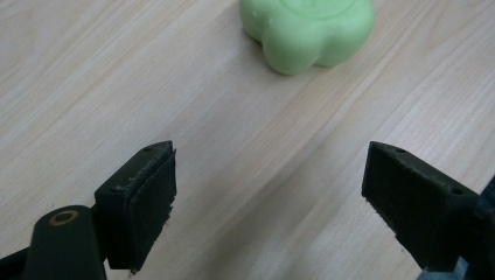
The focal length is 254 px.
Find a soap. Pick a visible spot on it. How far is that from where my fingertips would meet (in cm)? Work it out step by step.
Where the fingertips would meet: pixel (269, 157), depth ≈ 11.4 cm
Soap: pixel (307, 32), depth ≈ 10.9 cm
Forward = object depth - fingertip depth = 10.9 - 11.4 = -0.5 cm
Right of the fingertips ≈ 1.6 cm
Down from the fingertips ≈ -5.4 cm
Distance = sqrt(forward^2 + right^2 + down^2) = sqrt((-0.5)^2 + 1.6^2 + (-5.4)^2) = 5.7 cm
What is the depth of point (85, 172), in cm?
13.0
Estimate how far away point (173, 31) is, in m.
0.145
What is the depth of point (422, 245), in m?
0.068
